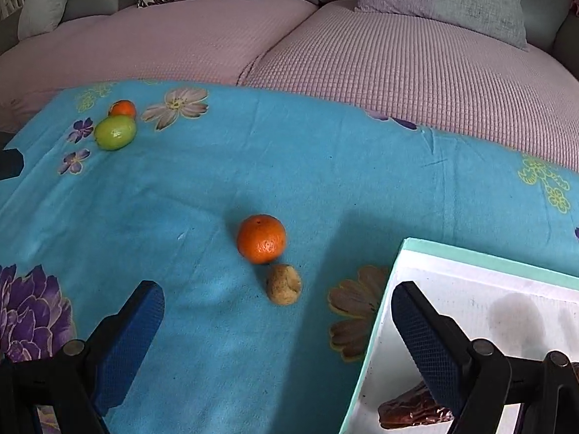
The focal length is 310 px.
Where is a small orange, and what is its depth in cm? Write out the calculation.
Location: (261, 234)
Edge pixels: (236, 239), (286, 239)
Apparent span = 286 - 236 = 50 px
Real span ~ 3.4 cm
Depth = focal length * real span / apparent span = 310 * 3.4 / 50 = 21.1 cm
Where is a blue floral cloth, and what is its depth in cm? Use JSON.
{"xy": [236, 403], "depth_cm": 15.4}
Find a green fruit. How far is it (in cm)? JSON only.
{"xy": [115, 131], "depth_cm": 29.6}
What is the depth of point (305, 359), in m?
0.172
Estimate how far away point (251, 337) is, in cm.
18.3
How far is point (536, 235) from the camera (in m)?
0.201
